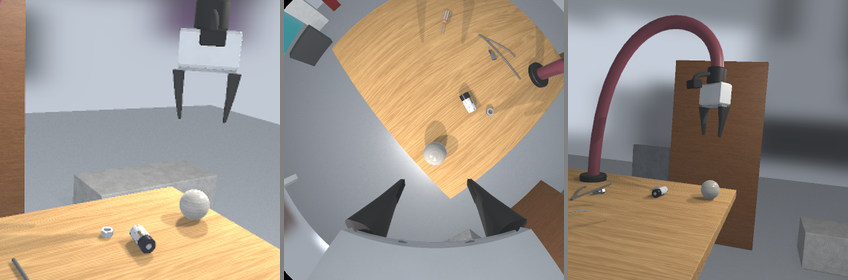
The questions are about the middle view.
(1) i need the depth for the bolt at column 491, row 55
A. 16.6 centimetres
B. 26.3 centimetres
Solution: B. 26.3 centimetres
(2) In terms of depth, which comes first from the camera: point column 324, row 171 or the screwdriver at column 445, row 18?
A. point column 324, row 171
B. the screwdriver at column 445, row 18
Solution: B. the screwdriver at column 445, row 18
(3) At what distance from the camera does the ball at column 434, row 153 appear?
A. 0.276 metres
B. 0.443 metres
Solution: A. 0.276 metres
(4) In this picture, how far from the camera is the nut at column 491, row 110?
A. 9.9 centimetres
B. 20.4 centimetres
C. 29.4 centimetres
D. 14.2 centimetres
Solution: C. 29.4 centimetres
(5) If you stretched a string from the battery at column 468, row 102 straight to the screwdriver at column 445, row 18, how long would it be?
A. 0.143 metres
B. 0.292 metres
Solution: B. 0.292 metres
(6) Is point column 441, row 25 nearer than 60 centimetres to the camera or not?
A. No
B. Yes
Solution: B. Yes
